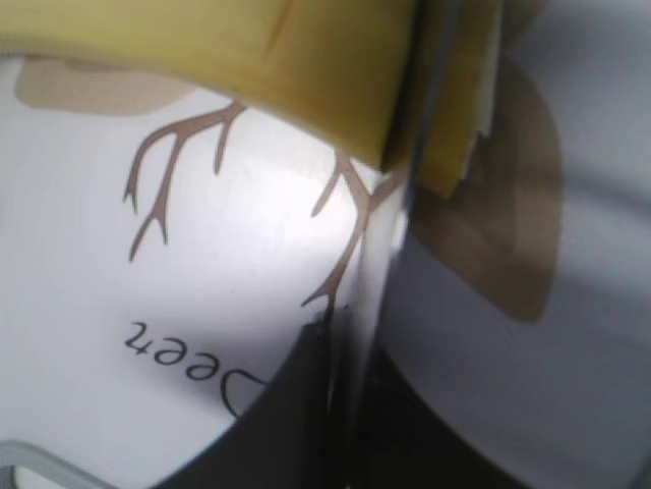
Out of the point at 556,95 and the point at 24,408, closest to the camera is the point at 556,95.
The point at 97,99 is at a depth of 12.6 cm.
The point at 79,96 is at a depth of 12.6 cm.
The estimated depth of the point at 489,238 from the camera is 11.5 cm.
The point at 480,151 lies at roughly 11.1 cm from the camera.
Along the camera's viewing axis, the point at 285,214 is 12.3 cm out.
